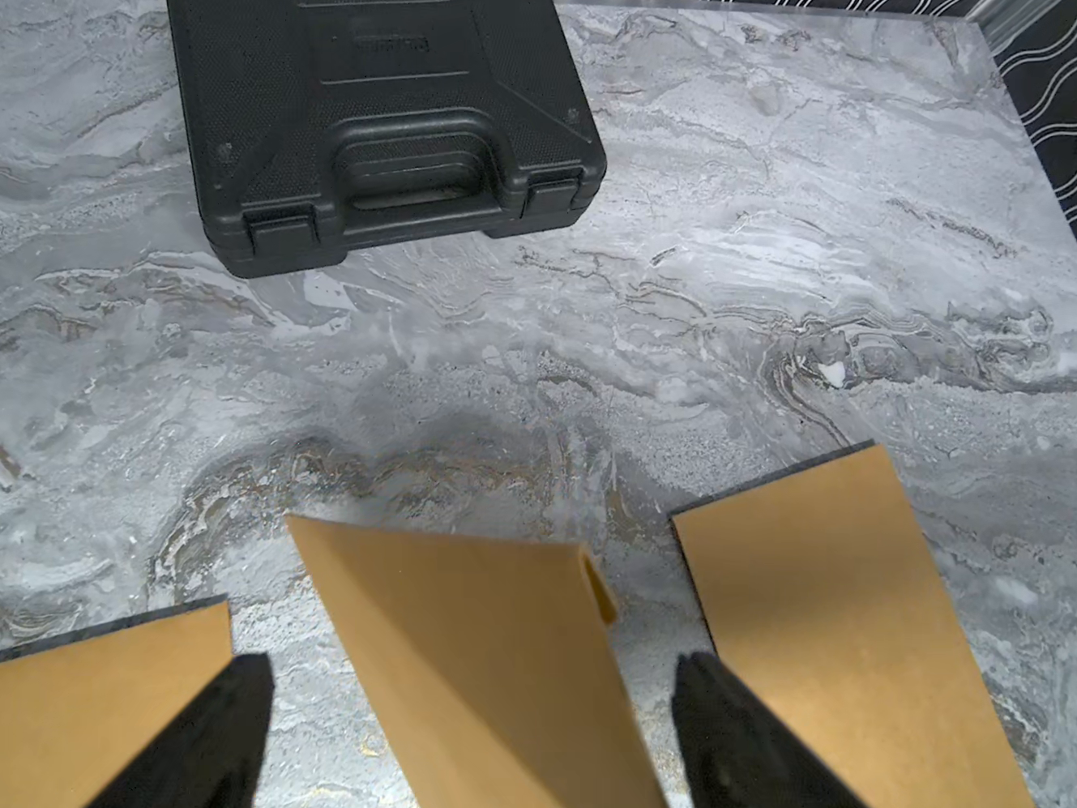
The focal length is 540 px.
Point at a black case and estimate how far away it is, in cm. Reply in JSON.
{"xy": [384, 102], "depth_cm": 29.8}
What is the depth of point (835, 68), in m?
0.481
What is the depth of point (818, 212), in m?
0.430
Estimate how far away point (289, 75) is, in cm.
29.0
